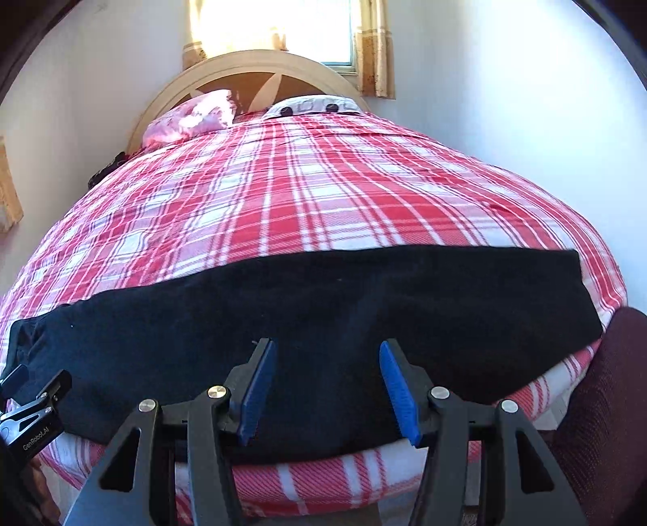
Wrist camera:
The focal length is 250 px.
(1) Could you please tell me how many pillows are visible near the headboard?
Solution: There are two pillows near the headboard.
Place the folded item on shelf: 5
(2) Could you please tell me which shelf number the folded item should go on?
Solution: Shelf 5
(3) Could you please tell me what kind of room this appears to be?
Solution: It appears to be a bedroom.
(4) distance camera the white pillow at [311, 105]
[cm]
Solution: 120.6
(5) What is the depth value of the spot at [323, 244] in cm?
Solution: 22.6
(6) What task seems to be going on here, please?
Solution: Spreading or folding dark fabric
